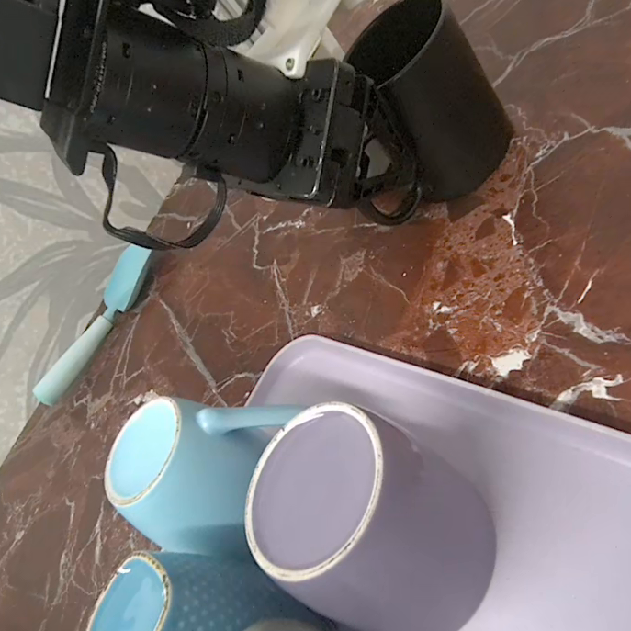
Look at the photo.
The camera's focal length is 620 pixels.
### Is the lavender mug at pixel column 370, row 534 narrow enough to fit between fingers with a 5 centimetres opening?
No

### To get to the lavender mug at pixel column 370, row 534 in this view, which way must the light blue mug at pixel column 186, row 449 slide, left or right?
Right

